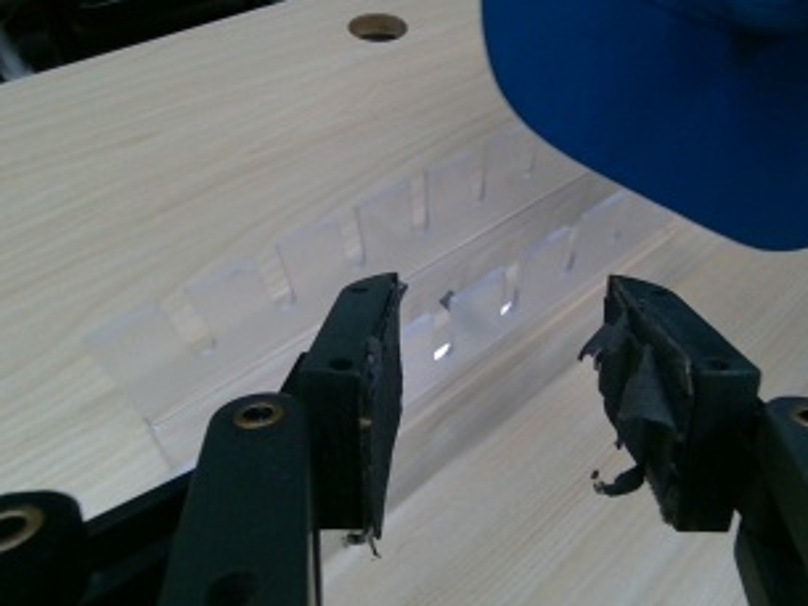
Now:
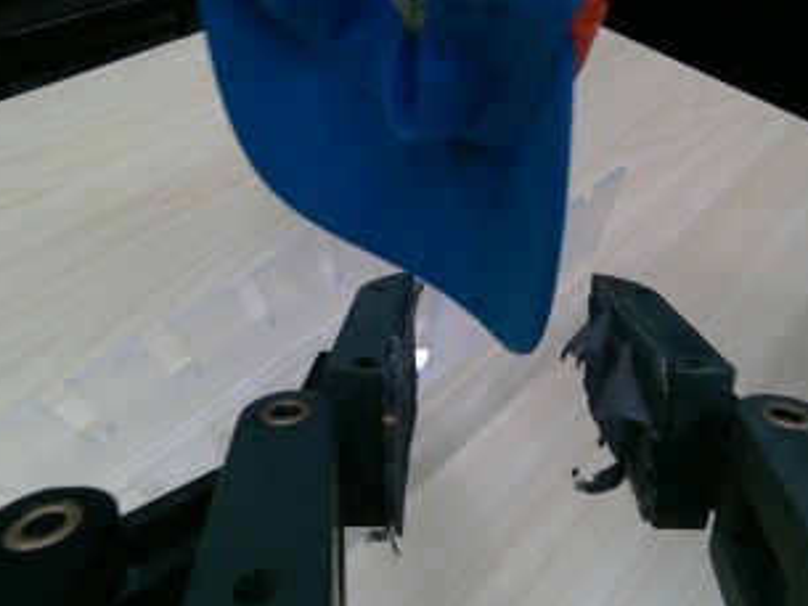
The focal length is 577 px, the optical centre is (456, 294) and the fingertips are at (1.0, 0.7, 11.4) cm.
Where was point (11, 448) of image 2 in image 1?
[132, 350]
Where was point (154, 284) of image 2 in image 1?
[245, 226]
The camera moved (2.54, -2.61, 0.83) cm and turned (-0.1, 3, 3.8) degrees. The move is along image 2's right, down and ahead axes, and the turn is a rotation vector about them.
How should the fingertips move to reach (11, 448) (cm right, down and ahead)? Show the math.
Match in image 1: (132, 350)
Lens distortion: small
Without the rotation = (132, 350) rotated by (0.1, -3, -3.8) degrees = (96, 374)
Shift in x = 96 − 11 = 85 px
Pixels from centre = 96 − 456 = -360 px
Depth = (focal length × move right − pixels from centre × move ahead) / shift = (577 × 2.54 − (-360) × 0.83) / 85 = (1465.58 − (-298.8)) / 85 = 1764.38 / 85 = 20.8 cm
Right of the camera ≈ -16.2 cm
Down from the camera ≈ 5.6 cm
Offset = (right, down, depth) − fingertips = (-16.2, 5.6, 20.8) − (1.0, 0.7, 11.4) = (-17.2, 4.9, 9.4) cm
Would closing now pinch that exact spot? no
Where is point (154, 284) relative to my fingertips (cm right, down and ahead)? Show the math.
Match in image 1: (245, 226)
Lens distortion: small
Without the rotation = (245, 226) rotated by (0.1, -3, -3.8) degrees = (206, 239)
Shift in x = 206 − 154 = 52 px
Pixels from centre = 206 − 456 = -250 px
Depth = (focal length × move right − pixels from centre × move ahead) / shift = (577 × 2.54 − (-250) × 0.83) / 52 = (1465.58 − (-207.5)) / 52 = 1673.08 / 52 = 32.2 cm
Right of the camera = (x − centre x) × depth / focal length = (154 − 456) × 32.2 / 577 = -16.9 cm
Down from the camera = (y − centre y) × depth / focal length = (284 − 294) × 32.2 / 577 = -0.6 cm
Offset = (right, down, depth) − fingertips = (-16.9, -0.6, 32.2) − (1.0, 0.7, 11.4) = (-17.9, -1.3, 20.8) cm
Would closing now pinch that exact spot? no
